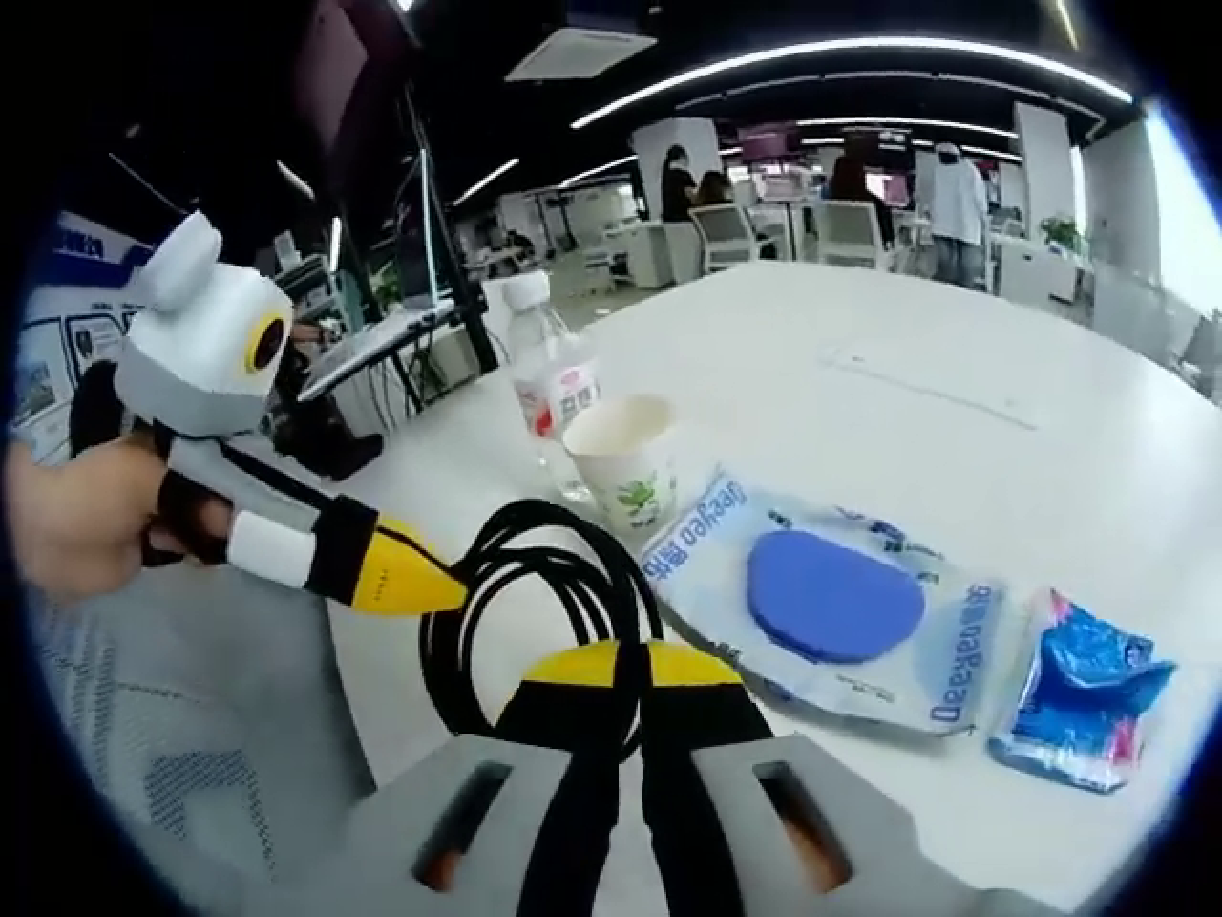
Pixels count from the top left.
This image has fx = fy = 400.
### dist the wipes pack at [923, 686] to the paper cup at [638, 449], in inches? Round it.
Approx. 8 inches.

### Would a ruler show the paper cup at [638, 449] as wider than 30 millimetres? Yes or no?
Yes.

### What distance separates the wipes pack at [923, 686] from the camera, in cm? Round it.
Approx. 13 centimetres.

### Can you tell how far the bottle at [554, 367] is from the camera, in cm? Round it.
Approx. 26 centimetres.

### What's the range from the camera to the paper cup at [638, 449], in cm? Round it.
Approx. 23 centimetres.

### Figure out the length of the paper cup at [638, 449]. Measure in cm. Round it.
Approx. 9 centimetres.

